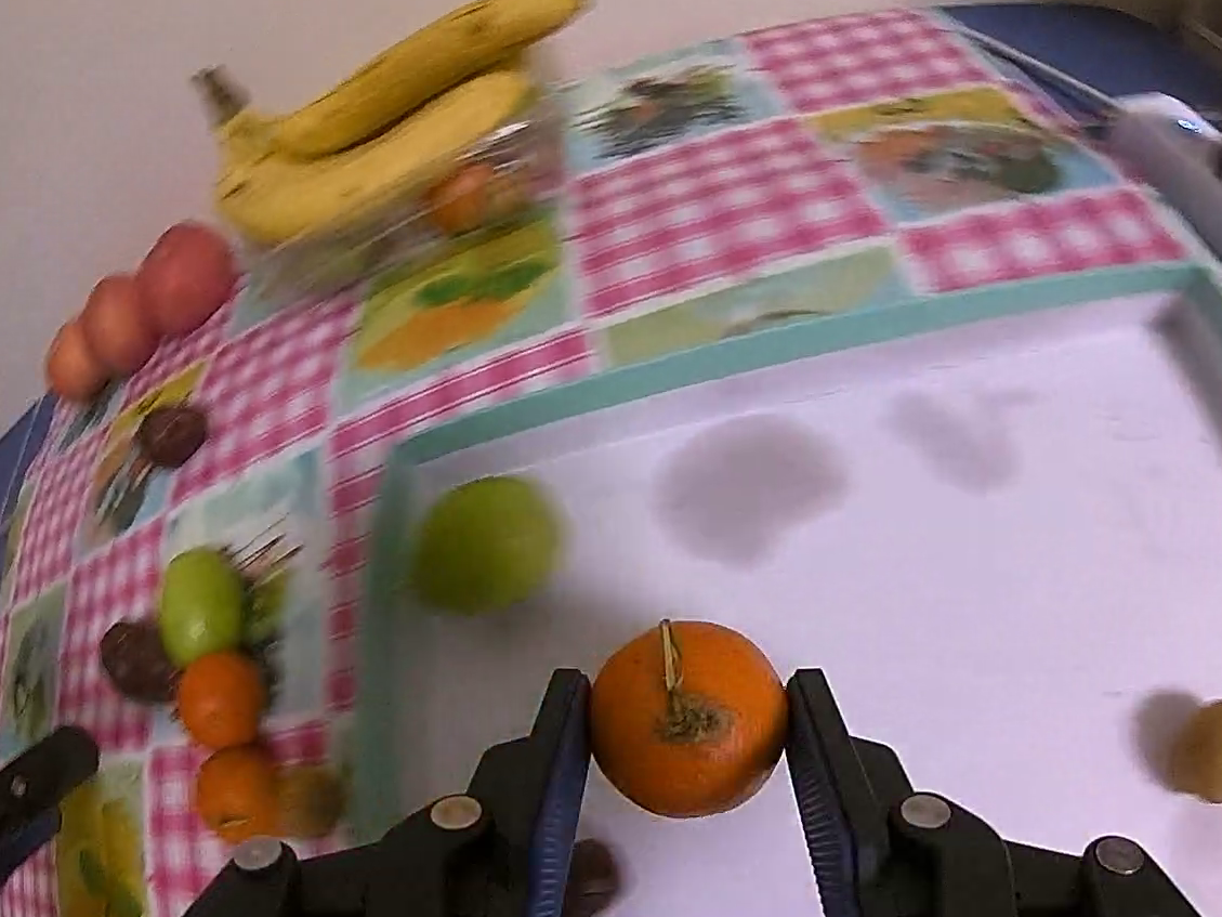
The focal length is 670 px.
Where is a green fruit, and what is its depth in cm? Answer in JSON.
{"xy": [488, 542], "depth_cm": 17.4}
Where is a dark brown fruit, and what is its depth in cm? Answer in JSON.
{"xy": [133, 660], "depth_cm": 20.6}
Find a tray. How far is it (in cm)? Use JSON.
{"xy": [1053, 513], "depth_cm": 17.1}
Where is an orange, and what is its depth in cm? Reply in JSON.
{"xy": [686, 709], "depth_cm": 10.1}
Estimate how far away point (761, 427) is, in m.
0.206
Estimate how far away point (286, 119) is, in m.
0.251
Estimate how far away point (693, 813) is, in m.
0.107
